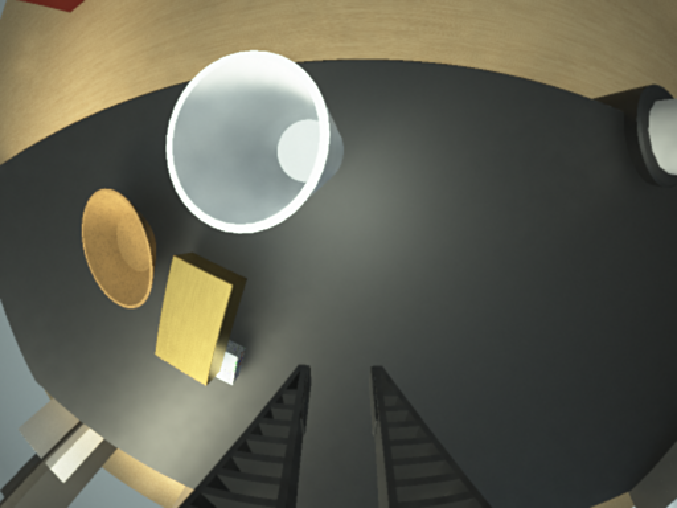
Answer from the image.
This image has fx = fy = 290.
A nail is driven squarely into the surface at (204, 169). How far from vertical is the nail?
84 deg
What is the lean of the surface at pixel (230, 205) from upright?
6 deg
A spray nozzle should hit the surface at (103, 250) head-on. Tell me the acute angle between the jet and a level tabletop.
40 deg
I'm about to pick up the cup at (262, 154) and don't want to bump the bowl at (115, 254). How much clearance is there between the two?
11.4 centimeters
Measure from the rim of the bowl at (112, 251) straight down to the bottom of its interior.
3.1 centimeters
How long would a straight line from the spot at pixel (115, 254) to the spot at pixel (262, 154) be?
21.4 centimeters
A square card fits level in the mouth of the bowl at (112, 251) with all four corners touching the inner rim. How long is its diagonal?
11.1 centimeters
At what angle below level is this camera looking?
70 deg
